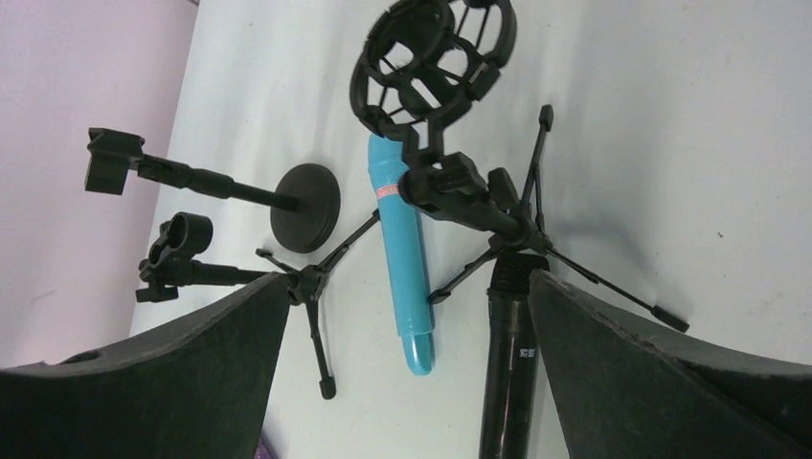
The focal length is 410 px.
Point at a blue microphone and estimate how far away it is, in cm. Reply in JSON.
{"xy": [387, 167], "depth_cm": 39.1}
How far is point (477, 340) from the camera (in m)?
0.358
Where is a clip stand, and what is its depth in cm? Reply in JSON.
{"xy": [303, 203], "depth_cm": 48.9}
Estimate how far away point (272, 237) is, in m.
0.539
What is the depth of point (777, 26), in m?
0.272
